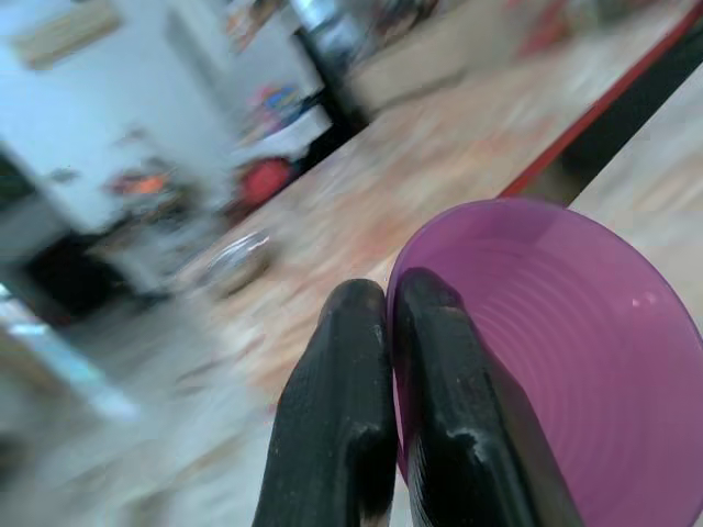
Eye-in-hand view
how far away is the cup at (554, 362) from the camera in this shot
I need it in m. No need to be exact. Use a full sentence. From where the picture was taken, the cup at (554, 362) is about 0.13 m away.
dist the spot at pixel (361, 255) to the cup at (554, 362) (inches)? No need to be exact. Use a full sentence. The 3D distance between the spot at pixel (361, 255) and the cup at (554, 362) comes to 18 in.
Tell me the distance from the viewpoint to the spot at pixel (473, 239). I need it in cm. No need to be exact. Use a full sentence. The camera sees the spot at pixel (473, 239) at a depth of 12 cm.
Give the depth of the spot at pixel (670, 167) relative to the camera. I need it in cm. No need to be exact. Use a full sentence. In this image, the depth of the spot at pixel (670, 167) is roughly 39 cm.
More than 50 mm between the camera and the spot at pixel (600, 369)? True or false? True
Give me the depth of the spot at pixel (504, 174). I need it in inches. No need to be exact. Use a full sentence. Measured from the camera, the spot at pixel (504, 174) is 22 in away.
